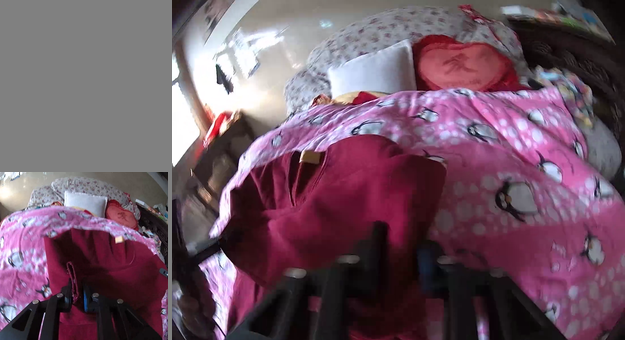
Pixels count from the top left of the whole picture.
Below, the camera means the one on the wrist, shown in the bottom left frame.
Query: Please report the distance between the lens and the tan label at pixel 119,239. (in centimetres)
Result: Around 22 centimetres.
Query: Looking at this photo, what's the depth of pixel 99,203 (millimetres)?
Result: I'd say 599 millimetres.
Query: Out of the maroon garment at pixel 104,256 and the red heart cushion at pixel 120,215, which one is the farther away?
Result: The red heart cushion, I'd say.
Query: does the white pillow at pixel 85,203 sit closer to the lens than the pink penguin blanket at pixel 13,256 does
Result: No
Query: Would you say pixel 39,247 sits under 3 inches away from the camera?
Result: No
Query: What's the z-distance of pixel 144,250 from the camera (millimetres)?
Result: The camera is 221 millimetres from pixel 144,250.
